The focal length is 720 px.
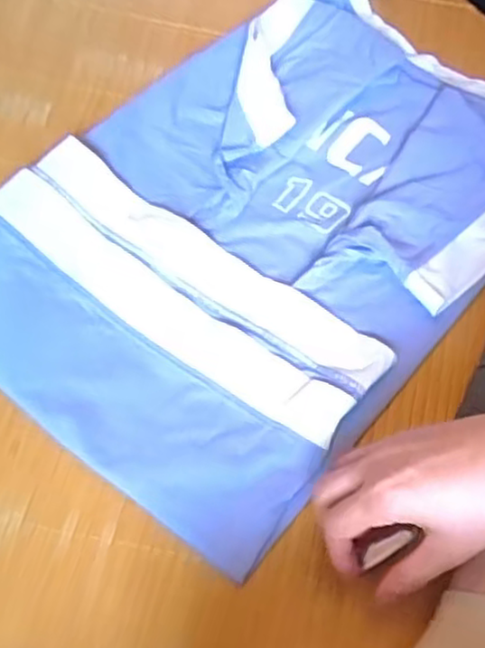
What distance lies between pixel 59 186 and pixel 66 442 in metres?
0.192

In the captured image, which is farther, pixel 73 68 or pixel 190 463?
pixel 73 68

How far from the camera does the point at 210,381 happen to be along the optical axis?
488mm

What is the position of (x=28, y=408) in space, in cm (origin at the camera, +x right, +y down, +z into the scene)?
(-13.7, 5.6, 48.4)

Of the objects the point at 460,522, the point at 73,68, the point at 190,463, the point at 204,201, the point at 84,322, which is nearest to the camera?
the point at 460,522

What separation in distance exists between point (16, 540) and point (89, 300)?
0.166 metres

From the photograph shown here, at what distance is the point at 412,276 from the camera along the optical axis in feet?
1.661

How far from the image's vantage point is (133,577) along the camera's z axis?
44.4cm

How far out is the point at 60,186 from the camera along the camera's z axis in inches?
21.64

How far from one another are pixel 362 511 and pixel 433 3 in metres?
0.493

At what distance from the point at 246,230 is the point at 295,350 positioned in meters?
0.110

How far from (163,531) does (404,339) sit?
20.7cm

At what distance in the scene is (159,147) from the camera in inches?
23.11

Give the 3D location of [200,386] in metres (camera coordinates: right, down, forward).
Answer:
(-0.027, 0.042, 0.486)

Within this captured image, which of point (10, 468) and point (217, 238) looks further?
point (217, 238)

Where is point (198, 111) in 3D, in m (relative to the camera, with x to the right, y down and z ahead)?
(-0.033, -0.170, 0.602)

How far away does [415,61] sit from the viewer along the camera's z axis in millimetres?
622

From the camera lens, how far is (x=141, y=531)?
45.5 cm

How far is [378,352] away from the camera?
0.486 m

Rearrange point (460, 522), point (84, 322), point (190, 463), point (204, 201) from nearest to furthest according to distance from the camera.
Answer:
point (460, 522) < point (190, 463) < point (84, 322) < point (204, 201)

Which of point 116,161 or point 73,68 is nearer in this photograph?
point 116,161

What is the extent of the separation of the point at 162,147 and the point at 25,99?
116 millimetres

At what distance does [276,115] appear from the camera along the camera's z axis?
1.870 ft
